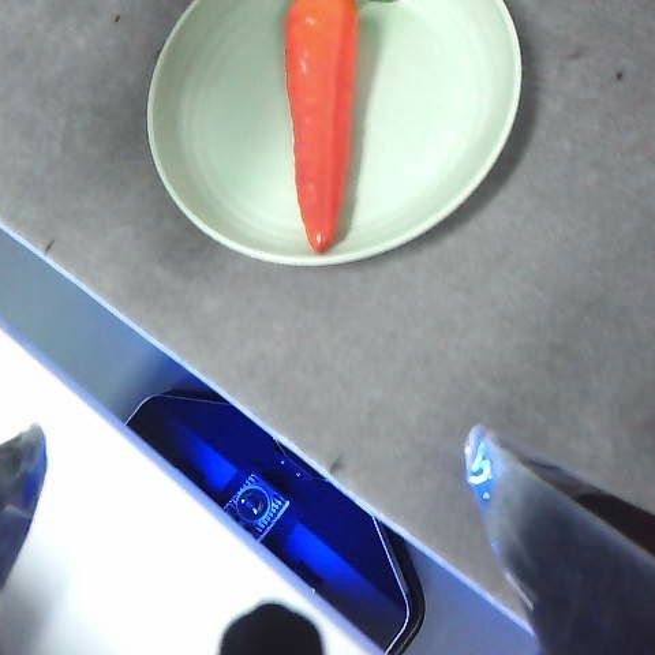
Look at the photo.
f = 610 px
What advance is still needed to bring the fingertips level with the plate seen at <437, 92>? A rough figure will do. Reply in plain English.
Around 24 cm forward.
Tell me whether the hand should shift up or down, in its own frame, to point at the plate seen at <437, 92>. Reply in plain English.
Go up.
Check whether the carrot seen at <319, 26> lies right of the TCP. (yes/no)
Yes
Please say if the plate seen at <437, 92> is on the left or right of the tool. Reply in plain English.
The answer is right.
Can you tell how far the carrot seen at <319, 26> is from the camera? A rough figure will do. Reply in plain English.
Around 33 cm.
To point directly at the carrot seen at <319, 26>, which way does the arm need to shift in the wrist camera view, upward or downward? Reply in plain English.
The answer is up.
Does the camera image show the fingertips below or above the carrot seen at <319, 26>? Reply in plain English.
In the camera image, the fingertips are below the carrot seen at <319, 26>.
